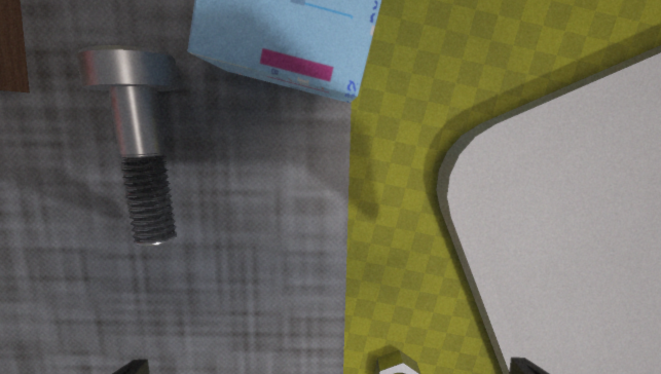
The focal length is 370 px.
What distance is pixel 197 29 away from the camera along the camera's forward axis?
0.343ft

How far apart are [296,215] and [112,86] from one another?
0.265ft

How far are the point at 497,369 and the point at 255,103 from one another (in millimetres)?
167

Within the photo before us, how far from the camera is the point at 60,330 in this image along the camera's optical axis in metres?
0.167

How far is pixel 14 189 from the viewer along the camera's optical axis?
155mm

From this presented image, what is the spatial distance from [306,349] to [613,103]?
0.168 metres

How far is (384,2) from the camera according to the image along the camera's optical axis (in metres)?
0.144

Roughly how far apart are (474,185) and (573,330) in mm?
86

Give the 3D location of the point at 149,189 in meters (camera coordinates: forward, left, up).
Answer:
(0.133, 0.066, -0.001)

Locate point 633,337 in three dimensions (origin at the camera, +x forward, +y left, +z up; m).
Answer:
(0.166, -0.142, -0.071)

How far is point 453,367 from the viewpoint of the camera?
17.1 cm

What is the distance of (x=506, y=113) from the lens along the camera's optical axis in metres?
0.149

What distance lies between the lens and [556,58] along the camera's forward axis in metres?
0.147

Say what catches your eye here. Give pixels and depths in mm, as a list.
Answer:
- bolt (137, 128): 129 mm
- box (289, 23): 104 mm
- tray (630, 239): 157 mm

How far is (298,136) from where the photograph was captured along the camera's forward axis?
0.152 meters
